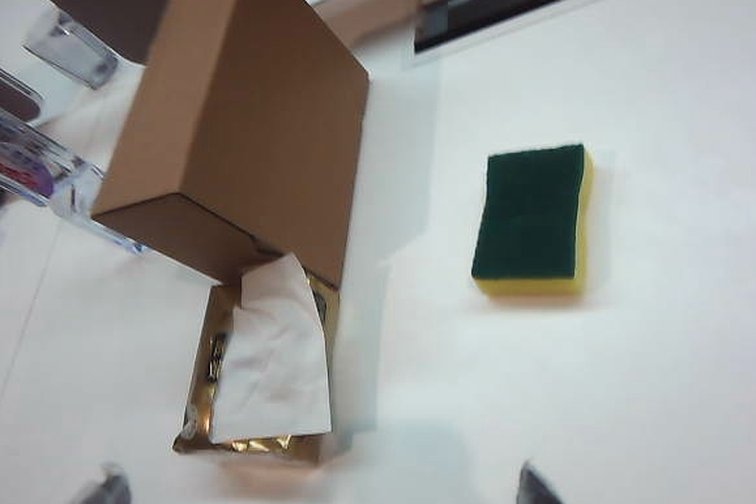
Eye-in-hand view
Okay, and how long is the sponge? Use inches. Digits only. 4.1
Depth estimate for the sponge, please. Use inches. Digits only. 15.7
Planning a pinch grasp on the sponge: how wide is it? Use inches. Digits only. 2.7
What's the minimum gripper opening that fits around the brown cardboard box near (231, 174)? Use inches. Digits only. 7.4
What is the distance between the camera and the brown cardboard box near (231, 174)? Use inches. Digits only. 16.1
